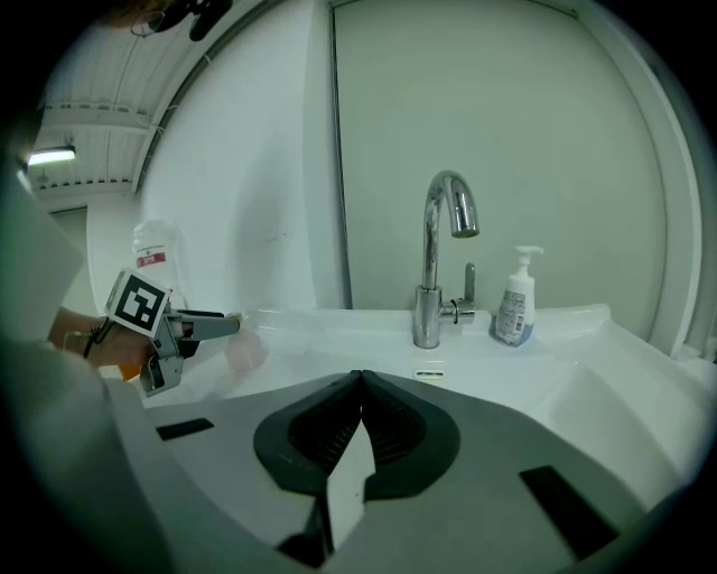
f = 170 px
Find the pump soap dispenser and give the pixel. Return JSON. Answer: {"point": [515, 299]}
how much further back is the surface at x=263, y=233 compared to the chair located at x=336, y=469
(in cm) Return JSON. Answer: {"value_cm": null}
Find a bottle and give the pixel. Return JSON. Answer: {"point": [243, 350]}
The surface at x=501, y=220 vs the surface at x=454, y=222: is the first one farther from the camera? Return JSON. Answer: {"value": true}
